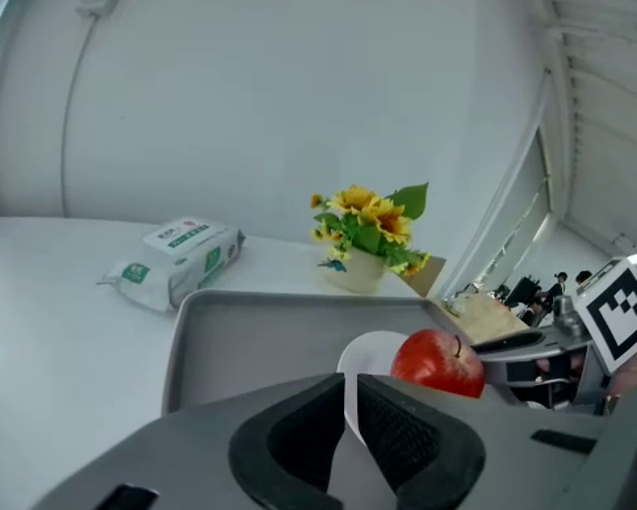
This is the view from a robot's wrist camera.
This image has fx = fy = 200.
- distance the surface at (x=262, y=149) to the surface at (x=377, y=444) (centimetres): 57.0
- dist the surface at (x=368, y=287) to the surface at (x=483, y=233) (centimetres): 135.6
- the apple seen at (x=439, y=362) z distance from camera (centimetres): 11.4
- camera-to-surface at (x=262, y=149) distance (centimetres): 47.8
